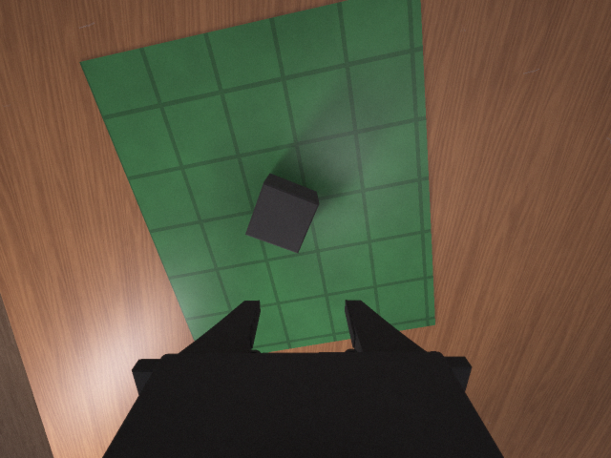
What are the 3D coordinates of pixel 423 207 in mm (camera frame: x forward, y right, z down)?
(276, 114, -21)

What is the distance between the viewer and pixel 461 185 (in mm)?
270

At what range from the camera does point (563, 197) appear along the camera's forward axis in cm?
27.5

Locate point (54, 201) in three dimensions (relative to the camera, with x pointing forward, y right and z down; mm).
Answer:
(271, -238, -26)

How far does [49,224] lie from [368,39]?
33.9 centimetres

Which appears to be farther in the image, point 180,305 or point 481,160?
point 180,305

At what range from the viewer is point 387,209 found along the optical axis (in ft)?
0.905

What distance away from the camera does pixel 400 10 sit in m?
0.221

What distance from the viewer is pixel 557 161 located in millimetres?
263

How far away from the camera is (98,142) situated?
9.97 inches

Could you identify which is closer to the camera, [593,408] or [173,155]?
[173,155]

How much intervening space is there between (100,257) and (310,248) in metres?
0.215

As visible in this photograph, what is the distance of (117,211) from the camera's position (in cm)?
27.5

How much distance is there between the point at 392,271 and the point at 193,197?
21.3 cm

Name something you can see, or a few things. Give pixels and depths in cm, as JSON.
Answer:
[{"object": "block", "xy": [283, 213], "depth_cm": 22.7}]

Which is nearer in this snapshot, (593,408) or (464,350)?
(464,350)

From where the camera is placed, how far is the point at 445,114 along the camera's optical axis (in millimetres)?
248

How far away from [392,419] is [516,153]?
27.9 cm
